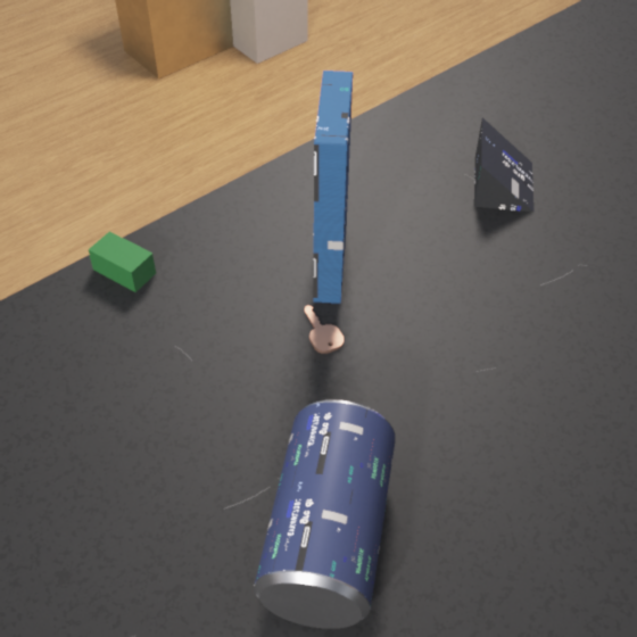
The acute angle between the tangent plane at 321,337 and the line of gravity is 90 deg.
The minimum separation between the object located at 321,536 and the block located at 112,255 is 19.2 cm.
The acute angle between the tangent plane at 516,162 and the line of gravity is 49 deg.
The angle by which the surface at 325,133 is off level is 0 deg.
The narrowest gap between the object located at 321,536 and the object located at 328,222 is 13.1 cm.
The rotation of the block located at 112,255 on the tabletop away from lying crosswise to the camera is 33 deg.
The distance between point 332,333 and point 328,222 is 8.9 cm.
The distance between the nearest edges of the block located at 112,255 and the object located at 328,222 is 12.7 cm.
